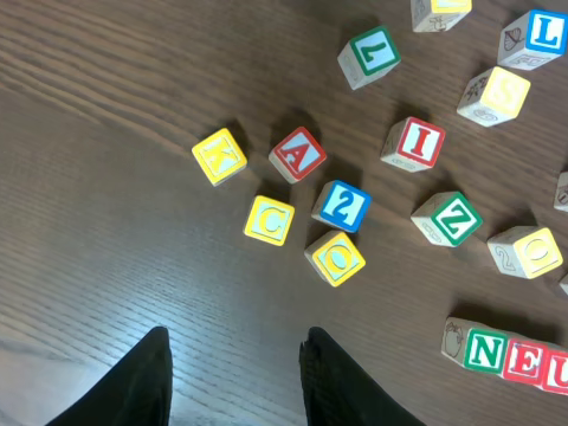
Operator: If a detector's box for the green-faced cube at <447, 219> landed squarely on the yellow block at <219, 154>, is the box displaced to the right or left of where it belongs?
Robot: left
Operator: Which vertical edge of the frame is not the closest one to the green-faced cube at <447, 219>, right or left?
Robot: left
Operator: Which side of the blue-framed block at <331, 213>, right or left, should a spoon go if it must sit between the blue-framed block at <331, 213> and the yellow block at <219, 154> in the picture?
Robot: left
